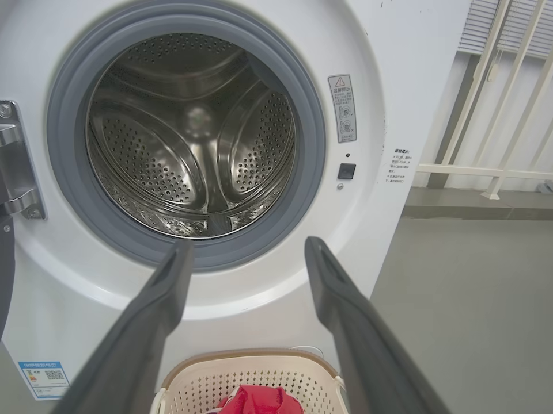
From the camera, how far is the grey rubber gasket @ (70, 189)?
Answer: 11.8 in
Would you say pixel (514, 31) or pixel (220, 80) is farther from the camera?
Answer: pixel (514, 31)
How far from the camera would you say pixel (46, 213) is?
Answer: 11.9 in
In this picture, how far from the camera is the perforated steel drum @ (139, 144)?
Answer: 21.5 in
